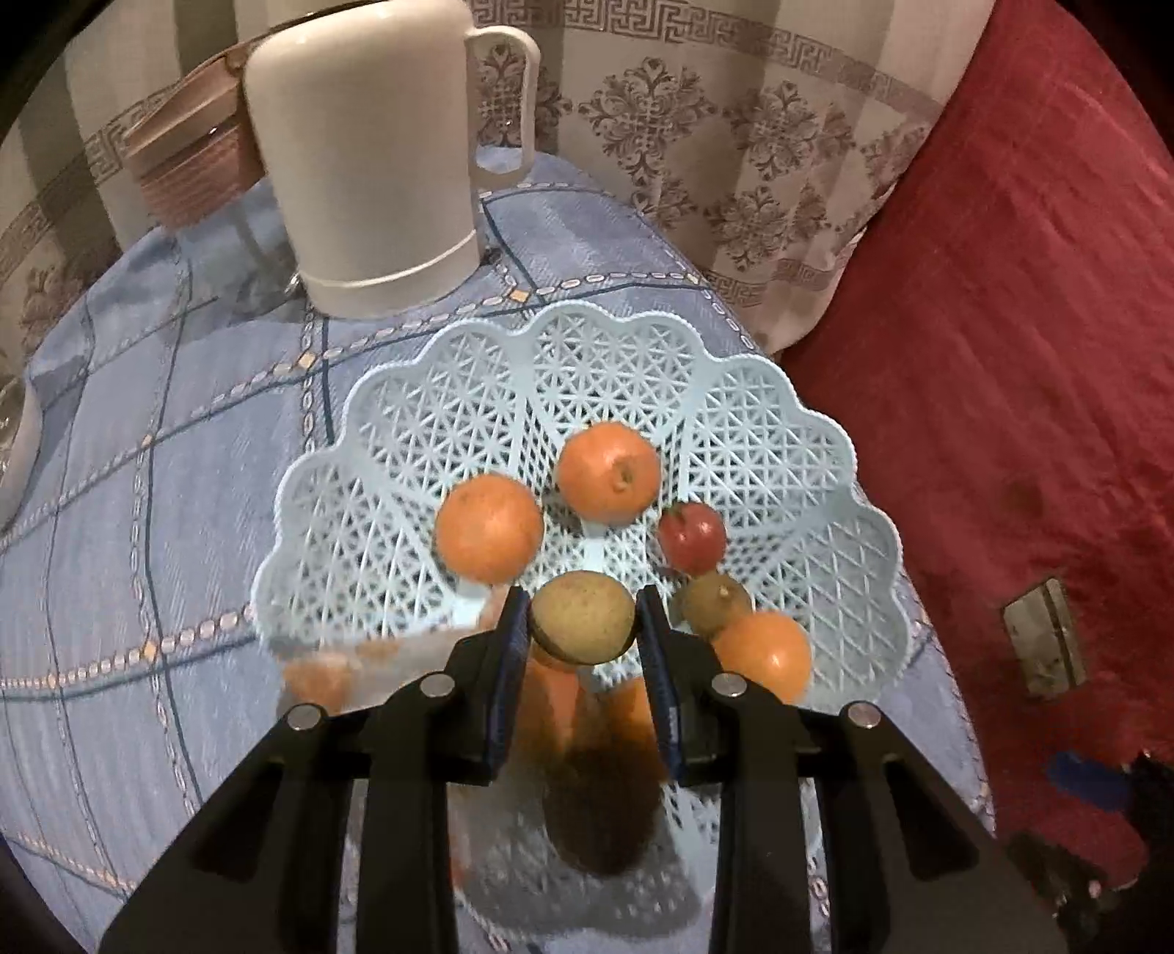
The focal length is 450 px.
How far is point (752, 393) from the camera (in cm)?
17.2
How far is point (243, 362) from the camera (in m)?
0.21
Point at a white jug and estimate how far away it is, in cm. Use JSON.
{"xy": [405, 249], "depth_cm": 20.8}
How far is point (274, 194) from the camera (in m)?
0.16
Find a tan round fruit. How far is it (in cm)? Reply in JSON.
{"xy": [585, 614], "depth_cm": 11.2}
